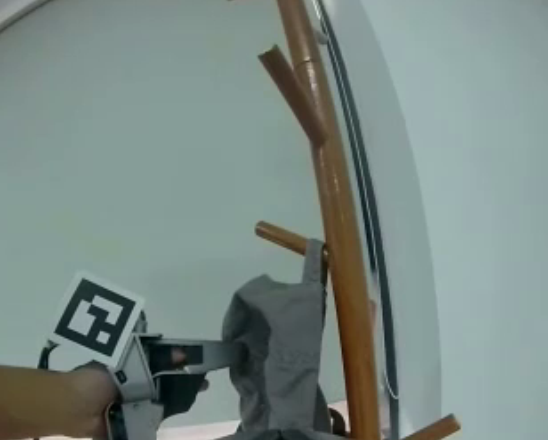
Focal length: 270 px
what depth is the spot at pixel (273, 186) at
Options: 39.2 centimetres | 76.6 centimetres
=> 76.6 centimetres
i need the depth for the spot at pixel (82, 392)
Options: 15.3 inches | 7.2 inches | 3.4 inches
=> 7.2 inches
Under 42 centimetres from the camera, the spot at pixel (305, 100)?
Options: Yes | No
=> Yes
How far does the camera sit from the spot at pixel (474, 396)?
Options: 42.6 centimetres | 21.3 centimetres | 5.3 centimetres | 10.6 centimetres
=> 42.6 centimetres
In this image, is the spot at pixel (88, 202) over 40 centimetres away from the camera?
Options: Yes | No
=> Yes
